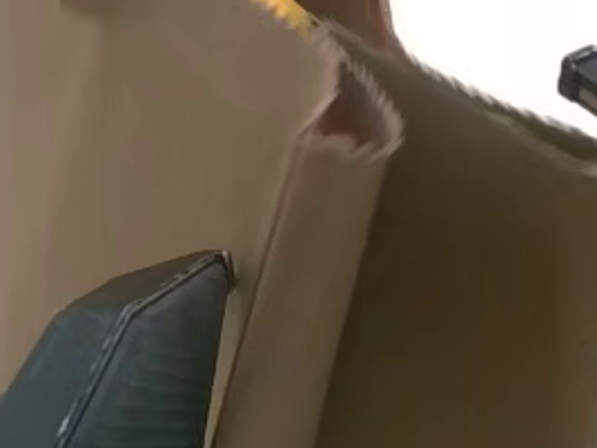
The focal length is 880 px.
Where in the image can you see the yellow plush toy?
[272,5]

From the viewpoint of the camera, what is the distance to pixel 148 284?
84 millimetres

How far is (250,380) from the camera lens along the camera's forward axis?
0.319 feet

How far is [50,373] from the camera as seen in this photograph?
0.071 m

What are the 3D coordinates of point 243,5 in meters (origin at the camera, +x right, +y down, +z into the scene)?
(-0.006, -0.026, 0.107)

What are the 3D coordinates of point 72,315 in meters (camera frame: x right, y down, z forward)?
(-0.019, 0.008, 0.077)

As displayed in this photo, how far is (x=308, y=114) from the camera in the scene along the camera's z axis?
0.096 m

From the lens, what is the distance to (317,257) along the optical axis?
3.75 inches

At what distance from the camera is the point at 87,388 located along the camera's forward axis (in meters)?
0.068

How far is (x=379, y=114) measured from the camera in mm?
96

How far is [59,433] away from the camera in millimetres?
65
